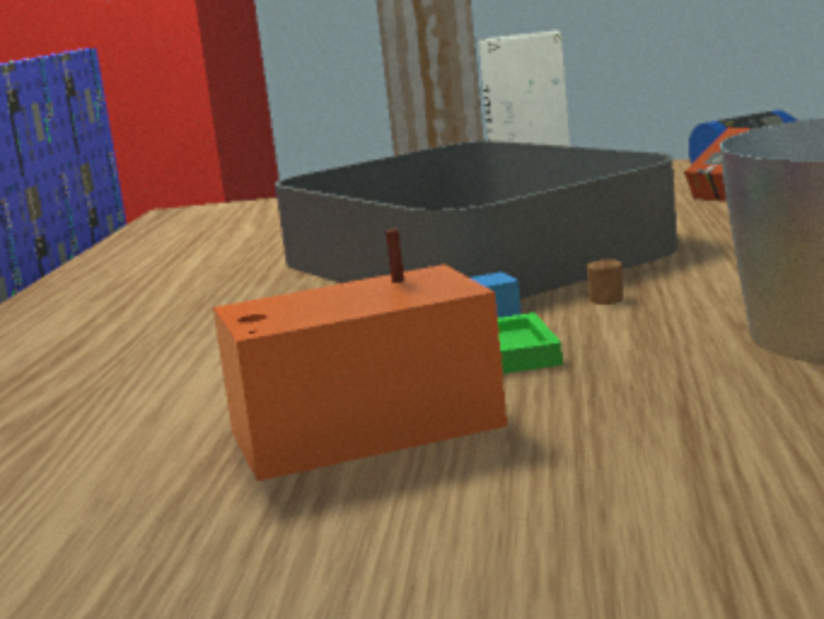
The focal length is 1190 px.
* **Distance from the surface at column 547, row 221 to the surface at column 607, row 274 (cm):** 7.5
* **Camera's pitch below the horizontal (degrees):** 15
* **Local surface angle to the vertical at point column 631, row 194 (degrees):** 0
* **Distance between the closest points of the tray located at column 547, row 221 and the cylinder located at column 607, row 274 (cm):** 4.5
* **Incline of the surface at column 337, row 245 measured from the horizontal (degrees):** 90
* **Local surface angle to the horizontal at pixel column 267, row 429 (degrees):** 90
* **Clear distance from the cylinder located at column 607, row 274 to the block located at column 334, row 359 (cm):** 18.4
